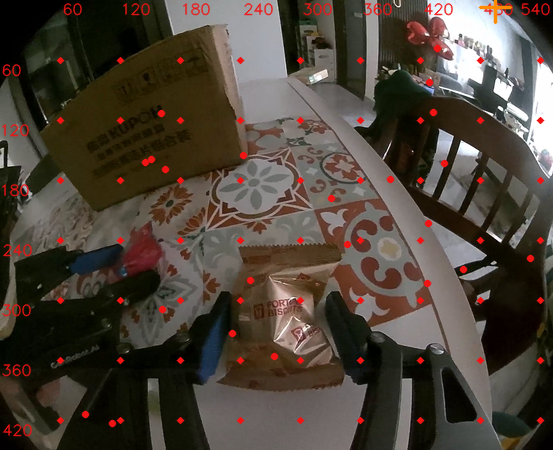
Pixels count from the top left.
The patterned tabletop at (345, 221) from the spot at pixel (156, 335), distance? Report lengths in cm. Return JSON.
{"estimate_cm": 16.6}
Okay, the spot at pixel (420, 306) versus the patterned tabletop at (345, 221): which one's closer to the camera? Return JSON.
{"estimate": "spot at pixel (420, 306)"}
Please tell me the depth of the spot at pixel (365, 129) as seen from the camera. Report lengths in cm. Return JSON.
{"estimate_cm": 32.0}
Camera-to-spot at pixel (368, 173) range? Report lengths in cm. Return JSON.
{"estimate_cm": 18.9}
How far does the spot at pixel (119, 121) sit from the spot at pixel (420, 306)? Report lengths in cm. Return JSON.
{"estimate_cm": 29.0}
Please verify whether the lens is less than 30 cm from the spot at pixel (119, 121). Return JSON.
{"estimate": true}
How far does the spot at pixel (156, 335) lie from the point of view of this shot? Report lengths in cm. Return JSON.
{"estimate_cm": 12.2}
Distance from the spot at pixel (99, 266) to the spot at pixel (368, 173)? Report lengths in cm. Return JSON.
{"estimate_cm": 26.4}
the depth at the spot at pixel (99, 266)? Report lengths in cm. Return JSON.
{"estimate_cm": 13.5}
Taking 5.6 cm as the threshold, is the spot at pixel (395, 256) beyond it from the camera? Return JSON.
{"estimate": true}
